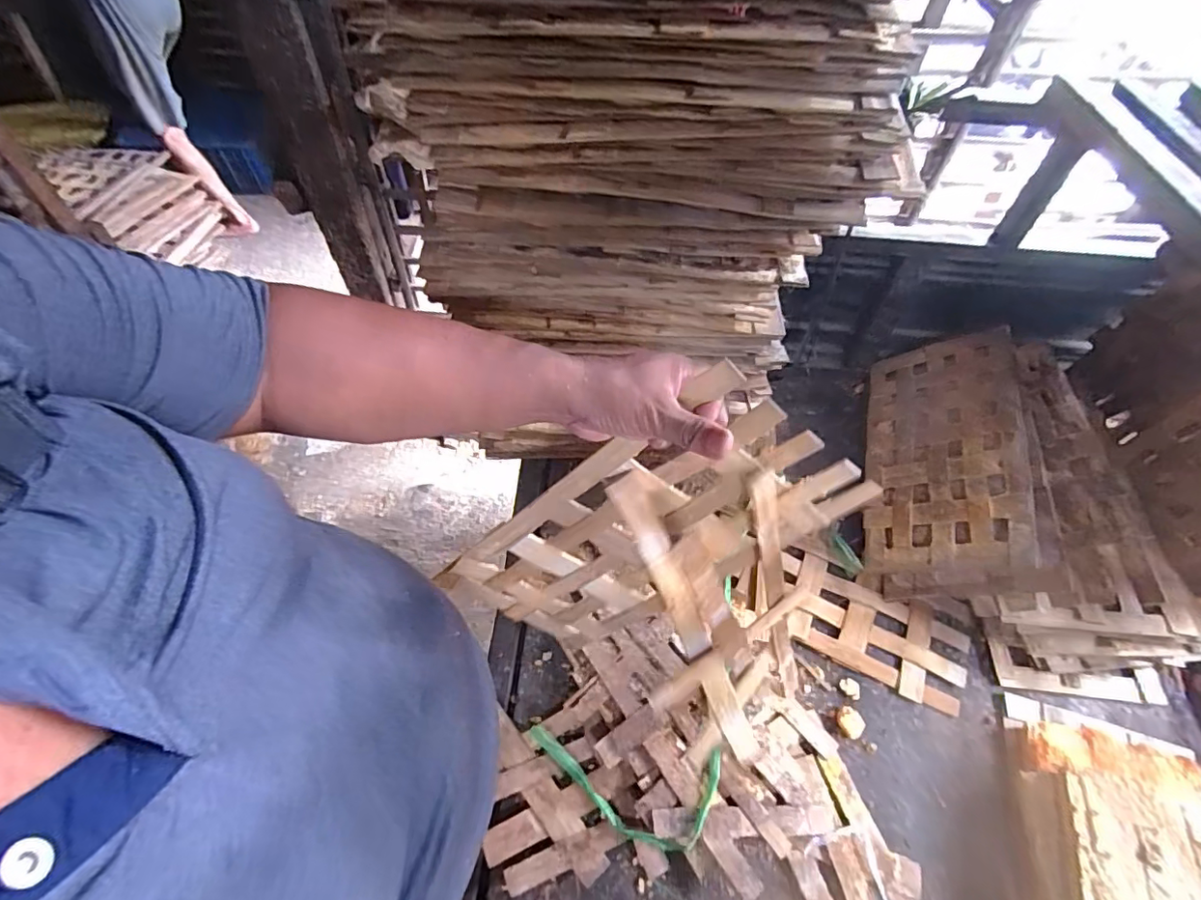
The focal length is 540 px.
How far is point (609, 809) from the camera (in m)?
0.634
